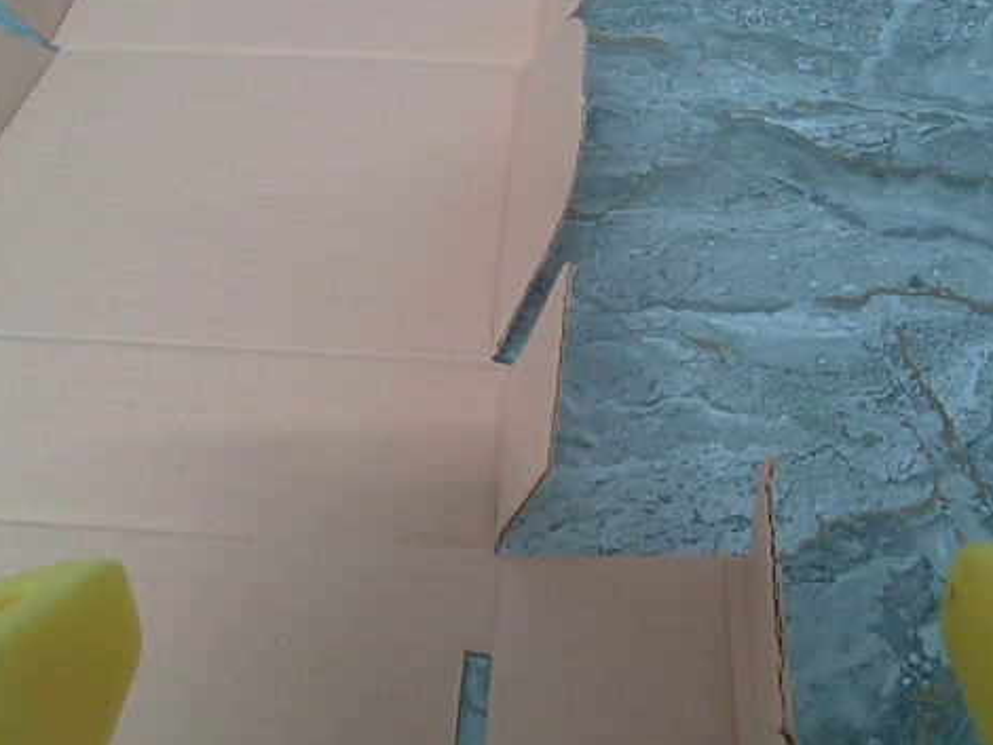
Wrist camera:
How far ahead of the fingertips is the paper box located at 233,321, measured along the gripper's pointing direction? -> 3.7 inches
Sideways, where's the paper box located at 233,321 compared to the fingertips? -> 2.7 inches to the left
